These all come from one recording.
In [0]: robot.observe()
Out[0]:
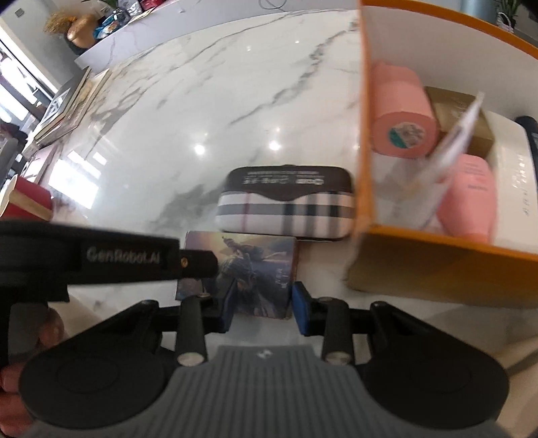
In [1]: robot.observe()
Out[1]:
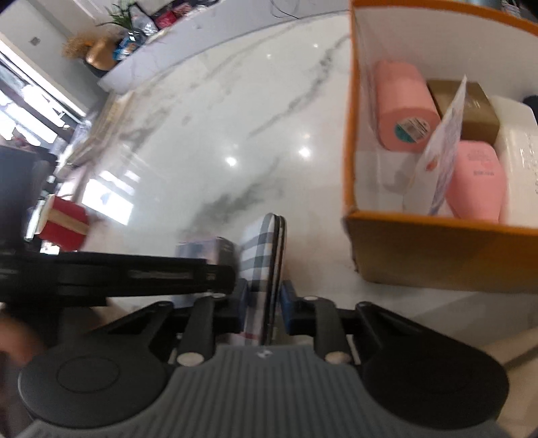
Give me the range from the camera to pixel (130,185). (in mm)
From the viewpoint of this photo, pixel (130,185) is 365 mm away.
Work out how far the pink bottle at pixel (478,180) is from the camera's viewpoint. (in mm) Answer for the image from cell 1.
The pink bottle at pixel (478,180) lies at roughly 122 mm from the camera.
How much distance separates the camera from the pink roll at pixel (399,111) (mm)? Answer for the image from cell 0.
Measured from the camera, the pink roll at pixel (399,111) is 144 mm away.
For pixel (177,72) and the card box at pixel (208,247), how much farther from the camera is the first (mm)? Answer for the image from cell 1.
From the camera, pixel (177,72) is more distant than the card box at pixel (208,247) by 309 mm.
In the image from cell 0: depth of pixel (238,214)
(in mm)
Pixel (238,214) is at a depth of 179 mm.
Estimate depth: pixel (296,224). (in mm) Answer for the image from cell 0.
Pixel (296,224) appears at a camera distance of 165 mm.
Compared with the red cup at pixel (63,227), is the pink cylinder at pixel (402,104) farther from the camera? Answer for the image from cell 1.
no
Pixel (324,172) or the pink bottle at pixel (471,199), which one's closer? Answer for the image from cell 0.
In the depth comparison of the pink bottle at pixel (471,199) and pixel (324,172), the closer one is the pink bottle at pixel (471,199).
